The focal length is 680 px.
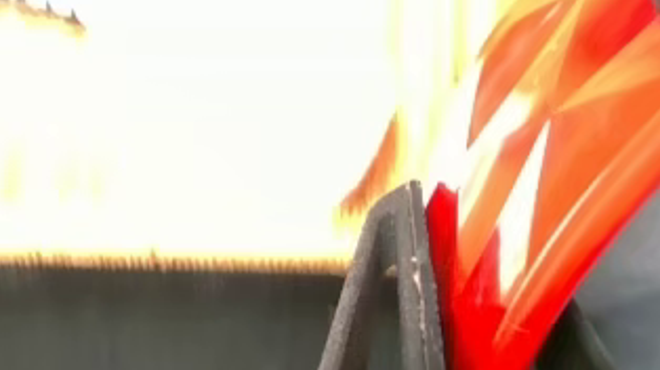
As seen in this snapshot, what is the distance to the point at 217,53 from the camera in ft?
0.89

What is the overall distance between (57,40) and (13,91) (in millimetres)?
26

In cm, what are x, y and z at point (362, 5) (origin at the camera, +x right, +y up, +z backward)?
(1.5, 7.7, -29.7)

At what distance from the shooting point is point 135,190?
27.0 centimetres

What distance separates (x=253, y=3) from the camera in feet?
0.91

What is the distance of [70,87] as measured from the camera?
276 millimetres

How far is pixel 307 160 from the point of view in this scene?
0.27m

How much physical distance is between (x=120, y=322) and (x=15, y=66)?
0.351 ft

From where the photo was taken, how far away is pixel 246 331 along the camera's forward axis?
272 millimetres

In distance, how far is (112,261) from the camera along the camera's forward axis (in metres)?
0.27

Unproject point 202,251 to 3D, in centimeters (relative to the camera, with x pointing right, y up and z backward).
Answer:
(-3.8, -2.0, -21.0)

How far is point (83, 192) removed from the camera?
0.883 feet

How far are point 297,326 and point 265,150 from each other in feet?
0.24

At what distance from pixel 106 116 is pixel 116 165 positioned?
20 millimetres

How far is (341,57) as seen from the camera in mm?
269

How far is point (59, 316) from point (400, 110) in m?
0.16

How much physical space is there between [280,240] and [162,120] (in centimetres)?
8.6

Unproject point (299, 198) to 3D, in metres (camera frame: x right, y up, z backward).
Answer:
(-0.011, -0.006, -0.267)
